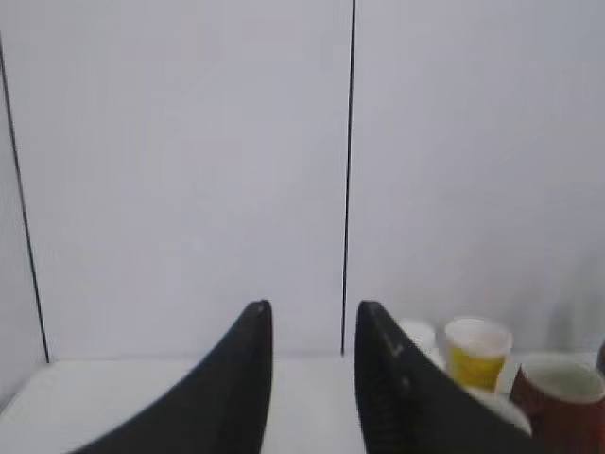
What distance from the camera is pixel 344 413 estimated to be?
21.85 inches

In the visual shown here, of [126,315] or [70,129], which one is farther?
[126,315]

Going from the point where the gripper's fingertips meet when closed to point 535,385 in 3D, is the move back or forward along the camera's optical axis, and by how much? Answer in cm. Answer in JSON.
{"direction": "forward", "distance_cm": 36.8}

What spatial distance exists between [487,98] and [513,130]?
53 mm

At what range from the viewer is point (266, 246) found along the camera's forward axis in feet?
1.975

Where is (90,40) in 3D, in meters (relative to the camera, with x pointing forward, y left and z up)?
(0.529, 0.239, 0.192)

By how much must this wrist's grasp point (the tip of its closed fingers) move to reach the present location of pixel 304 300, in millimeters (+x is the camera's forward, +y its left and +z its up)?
(505, 0, -84)

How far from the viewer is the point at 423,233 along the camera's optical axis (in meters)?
0.610

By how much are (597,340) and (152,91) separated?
693 millimetres

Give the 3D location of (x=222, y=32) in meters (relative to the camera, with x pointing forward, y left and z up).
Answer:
(0.532, 0.091, 0.203)

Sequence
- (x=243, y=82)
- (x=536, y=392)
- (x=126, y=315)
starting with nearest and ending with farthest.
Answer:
(x=536, y=392) < (x=243, y=82) < (x=126, y=315)

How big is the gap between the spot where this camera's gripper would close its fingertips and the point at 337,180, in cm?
47.2

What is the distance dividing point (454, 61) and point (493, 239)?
23.7cm

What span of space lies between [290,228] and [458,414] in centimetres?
52.9

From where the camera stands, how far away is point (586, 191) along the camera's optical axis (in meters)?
0.608

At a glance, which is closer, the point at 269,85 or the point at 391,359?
the point at 391,359

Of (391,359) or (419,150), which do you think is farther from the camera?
(419,150)

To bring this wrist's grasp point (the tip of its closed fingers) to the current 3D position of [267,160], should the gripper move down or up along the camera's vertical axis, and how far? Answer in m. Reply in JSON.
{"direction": "up", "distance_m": 0.098}

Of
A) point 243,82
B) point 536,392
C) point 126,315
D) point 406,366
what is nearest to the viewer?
point 406,366

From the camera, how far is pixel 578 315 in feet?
2.163

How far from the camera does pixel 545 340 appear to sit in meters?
0.667

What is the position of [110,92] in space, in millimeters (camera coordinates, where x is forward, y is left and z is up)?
(544, 224, 138)

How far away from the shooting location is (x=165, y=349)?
0.634 meters

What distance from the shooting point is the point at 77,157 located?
562 mm

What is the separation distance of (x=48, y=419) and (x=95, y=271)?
0.175 m

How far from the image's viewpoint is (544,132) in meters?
0.583

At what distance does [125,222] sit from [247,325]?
52.9 centimetres
